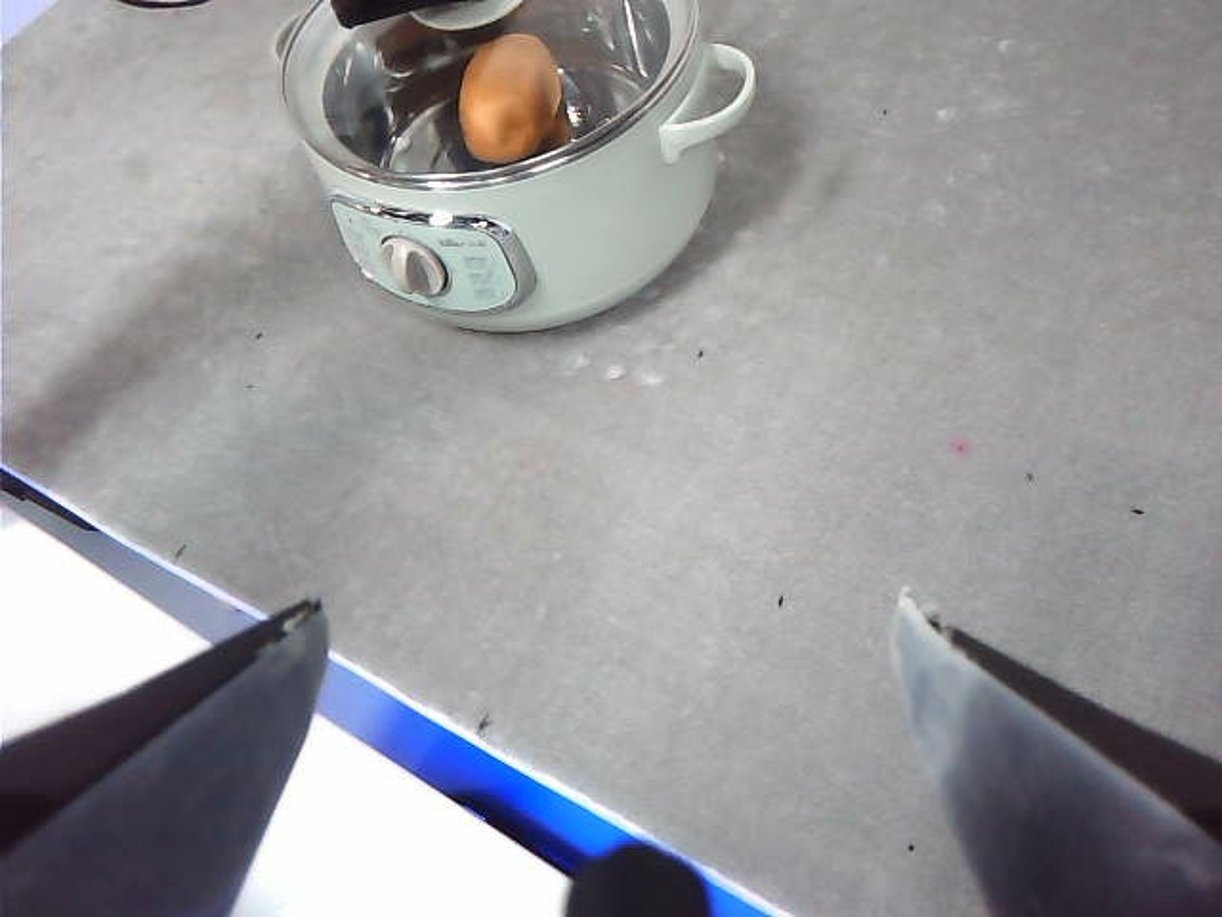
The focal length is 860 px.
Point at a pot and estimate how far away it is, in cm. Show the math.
Location: (526, 218)
Endpoints: (314, 166), (716, 166)
Size in the image = 716 - 314 = 402 px
Actual size: about 22.9 cm
Distance from the camera = focal length * actual size / size in the image = 860 * 22.9 / 402 = 49.0 cm
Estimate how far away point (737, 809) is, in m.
0.395
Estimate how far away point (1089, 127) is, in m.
0.567
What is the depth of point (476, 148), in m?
0.533
